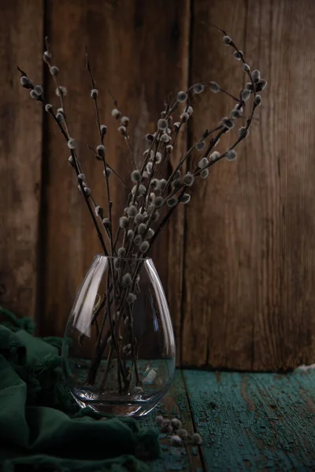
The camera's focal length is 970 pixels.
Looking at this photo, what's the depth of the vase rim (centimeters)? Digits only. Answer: 123
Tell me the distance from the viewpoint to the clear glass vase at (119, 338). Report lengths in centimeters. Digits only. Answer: 123
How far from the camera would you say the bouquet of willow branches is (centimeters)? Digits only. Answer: 124
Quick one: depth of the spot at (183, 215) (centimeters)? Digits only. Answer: 155
